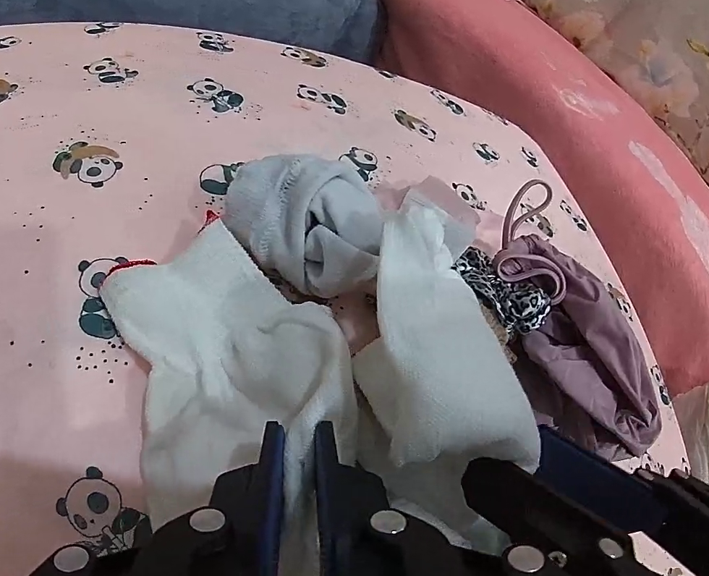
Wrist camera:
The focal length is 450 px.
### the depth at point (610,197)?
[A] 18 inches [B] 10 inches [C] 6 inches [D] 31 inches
[A]

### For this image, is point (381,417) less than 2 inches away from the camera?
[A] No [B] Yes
[A]

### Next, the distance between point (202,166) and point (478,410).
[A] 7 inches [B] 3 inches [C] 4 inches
[A]

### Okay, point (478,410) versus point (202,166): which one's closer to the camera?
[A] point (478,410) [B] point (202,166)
[A]

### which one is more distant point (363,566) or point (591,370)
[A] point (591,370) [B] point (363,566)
[A]

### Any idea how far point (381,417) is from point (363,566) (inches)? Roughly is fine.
2 inches

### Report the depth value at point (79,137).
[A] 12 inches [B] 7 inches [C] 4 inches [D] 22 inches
[B]

